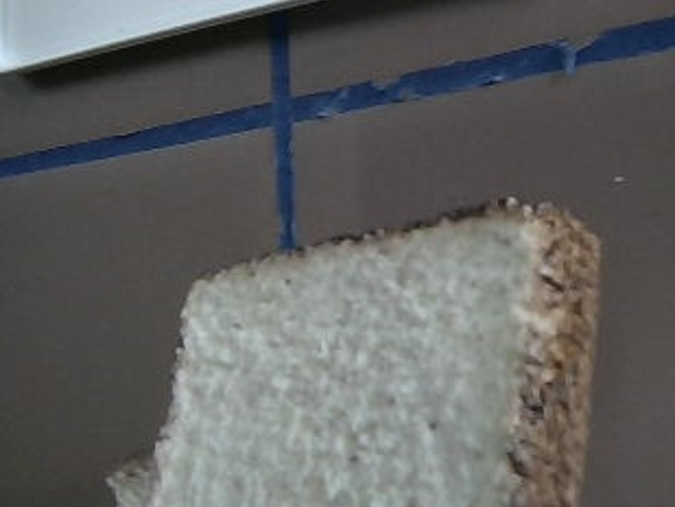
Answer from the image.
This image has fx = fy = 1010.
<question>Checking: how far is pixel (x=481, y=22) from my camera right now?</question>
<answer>about 34.4 centimetres</answer>
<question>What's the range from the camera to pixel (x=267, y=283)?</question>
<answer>about 18.8 centimetres</answer>
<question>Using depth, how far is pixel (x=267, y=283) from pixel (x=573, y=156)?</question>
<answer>about 16.2 centimetres</answer>
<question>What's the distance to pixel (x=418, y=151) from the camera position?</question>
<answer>about 36.1 centimetres</answer>
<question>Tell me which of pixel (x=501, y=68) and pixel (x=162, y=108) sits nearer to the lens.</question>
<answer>pixel (x=501, y=68)</answer>
